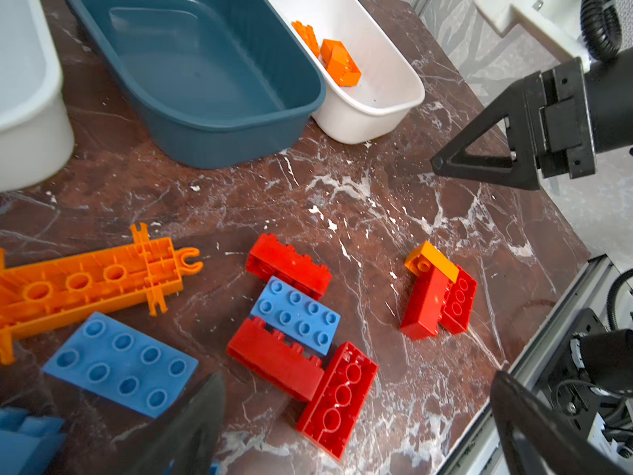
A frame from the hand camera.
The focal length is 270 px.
Would the blue brick at (x=111, y=360) be on the right or left hand side of a person facing the camera head-on?
right
To keep clear of the glossy studded orange brick at (x=143, y=278), should the operator jog the gripper to the right or left, as seen in the camera image?
right
